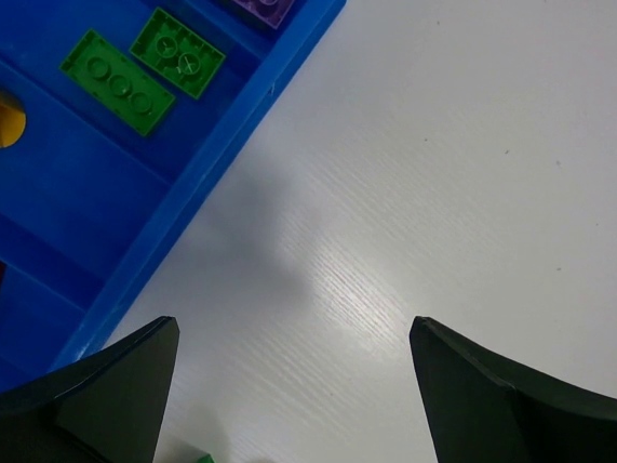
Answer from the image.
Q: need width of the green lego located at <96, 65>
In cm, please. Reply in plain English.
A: The green lego located at <96, 65> is roughly 3.1 cm across.
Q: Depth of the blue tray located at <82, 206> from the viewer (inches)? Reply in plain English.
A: The z-distance from the camera to the blue tray located at <82, 206> is 10.8 in.
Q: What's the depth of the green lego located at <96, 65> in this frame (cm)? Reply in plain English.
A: The distance between the lens and the green lego located at <96, 65> is 25.7 cm.
